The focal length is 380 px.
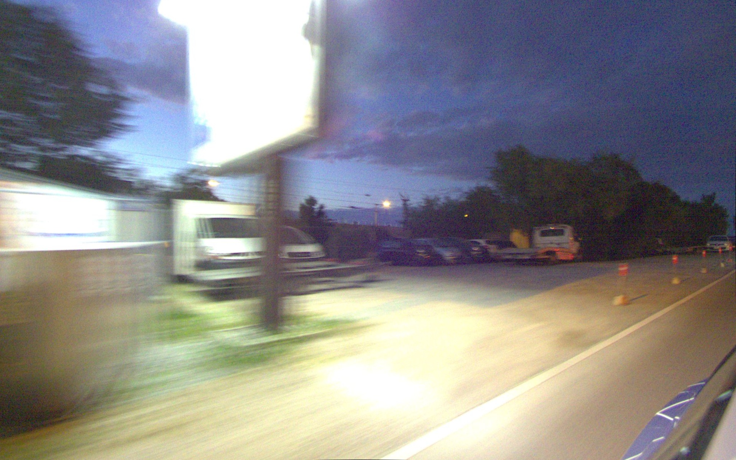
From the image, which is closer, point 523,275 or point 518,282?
point 518,282

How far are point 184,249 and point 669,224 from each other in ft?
129

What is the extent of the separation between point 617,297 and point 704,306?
5.23 feet

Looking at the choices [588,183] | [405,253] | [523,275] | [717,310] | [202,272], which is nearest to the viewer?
[717,310]

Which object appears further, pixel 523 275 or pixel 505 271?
pixel 505 271

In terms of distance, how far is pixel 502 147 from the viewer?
1099 inches

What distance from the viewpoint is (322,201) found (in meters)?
43.8

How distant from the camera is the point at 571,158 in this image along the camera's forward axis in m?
27.2

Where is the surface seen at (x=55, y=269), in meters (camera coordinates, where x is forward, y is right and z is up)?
(3.21, -2.59, -0.36)

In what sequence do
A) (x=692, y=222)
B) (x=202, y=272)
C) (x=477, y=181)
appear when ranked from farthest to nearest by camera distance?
1. (x=692, y=222)
2. (x=477, y=181)
3. (x=202, y=272)

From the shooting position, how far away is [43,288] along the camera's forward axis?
331 centimetres

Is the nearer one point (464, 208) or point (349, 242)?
point (349, 242)

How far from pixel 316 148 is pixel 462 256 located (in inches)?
657

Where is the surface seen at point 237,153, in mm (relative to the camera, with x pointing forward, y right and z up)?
(6002, -1990, 1098)

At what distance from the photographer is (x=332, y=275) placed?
10.3 m

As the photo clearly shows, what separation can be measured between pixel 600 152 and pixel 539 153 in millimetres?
5271

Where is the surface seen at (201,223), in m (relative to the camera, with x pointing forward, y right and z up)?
(11.98, -5.10, 0.07)

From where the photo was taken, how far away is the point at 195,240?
36.9 ft

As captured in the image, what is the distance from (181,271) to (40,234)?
7365 millimetres

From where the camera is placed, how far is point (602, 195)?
933 inches

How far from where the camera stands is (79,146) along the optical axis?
13737 millimetres

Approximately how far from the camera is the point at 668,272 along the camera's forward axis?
14685 mm

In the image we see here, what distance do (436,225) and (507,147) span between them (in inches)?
311
